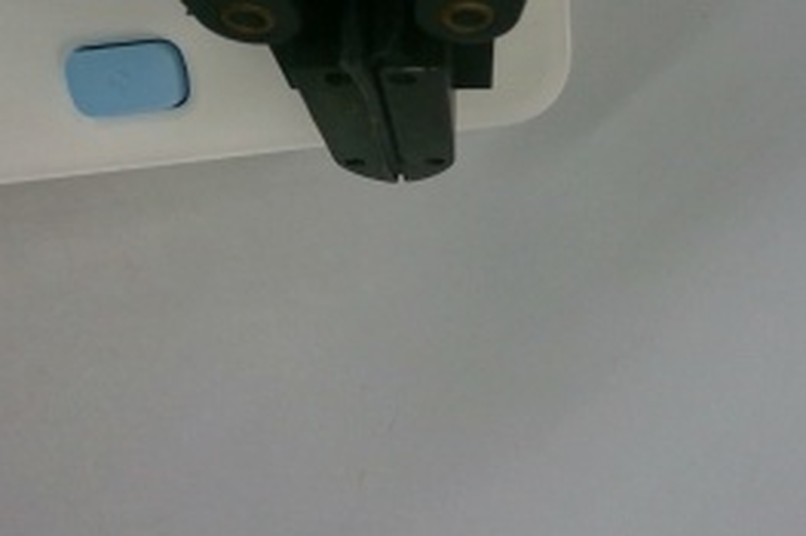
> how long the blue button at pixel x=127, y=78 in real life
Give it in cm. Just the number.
1.9
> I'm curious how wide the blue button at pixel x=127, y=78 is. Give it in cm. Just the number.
1.2
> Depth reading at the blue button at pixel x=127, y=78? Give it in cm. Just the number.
11.1
